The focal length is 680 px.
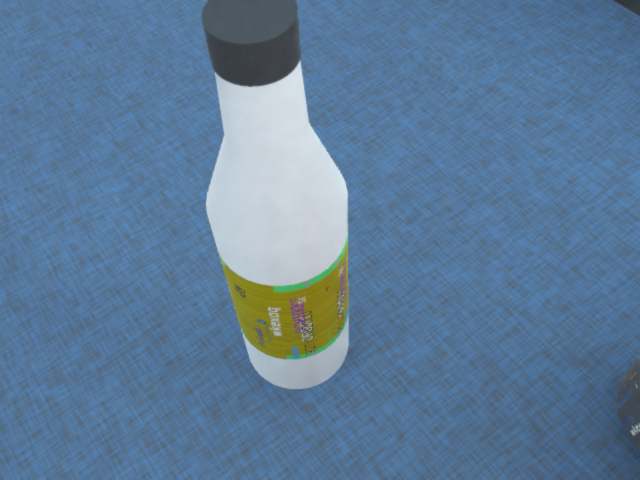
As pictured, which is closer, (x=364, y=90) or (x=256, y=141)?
(x=256, y=141)

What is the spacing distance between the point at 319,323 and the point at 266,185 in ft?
0.33

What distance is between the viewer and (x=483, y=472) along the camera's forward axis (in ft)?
1.16

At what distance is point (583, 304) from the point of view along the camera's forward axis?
1.334 ft

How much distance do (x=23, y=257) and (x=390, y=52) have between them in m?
0.31

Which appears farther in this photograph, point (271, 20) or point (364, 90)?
point (364, 90)

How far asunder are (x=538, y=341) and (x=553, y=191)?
0.376ft

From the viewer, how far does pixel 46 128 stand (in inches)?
19.98

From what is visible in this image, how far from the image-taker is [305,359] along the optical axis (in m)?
0.35

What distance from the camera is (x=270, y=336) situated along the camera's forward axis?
0.33 m

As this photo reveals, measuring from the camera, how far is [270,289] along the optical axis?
0.29m

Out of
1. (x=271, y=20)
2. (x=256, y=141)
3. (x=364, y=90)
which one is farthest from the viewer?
(x=364, y=90)

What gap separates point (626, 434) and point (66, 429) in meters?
0.30

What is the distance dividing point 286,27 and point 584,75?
38.3cm

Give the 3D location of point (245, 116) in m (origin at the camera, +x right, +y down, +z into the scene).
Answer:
(-0.025, -0.041, 0.227)

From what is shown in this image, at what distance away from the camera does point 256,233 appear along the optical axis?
264 mm

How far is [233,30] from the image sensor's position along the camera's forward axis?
0.20 meters

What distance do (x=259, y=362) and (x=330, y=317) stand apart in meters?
0.06

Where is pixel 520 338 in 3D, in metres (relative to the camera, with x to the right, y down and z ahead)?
(0.117, 0.058, 0.396)

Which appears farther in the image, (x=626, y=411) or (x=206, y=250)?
(x=206, y=250)

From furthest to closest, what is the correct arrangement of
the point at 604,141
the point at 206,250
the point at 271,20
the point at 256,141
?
1. the point at 604,141
2. the point at 206,250
3. the point at 256,141
4. the point at 271,20

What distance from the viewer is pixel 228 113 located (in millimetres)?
231

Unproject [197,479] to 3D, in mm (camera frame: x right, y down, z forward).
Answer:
(-65, 126, 357)
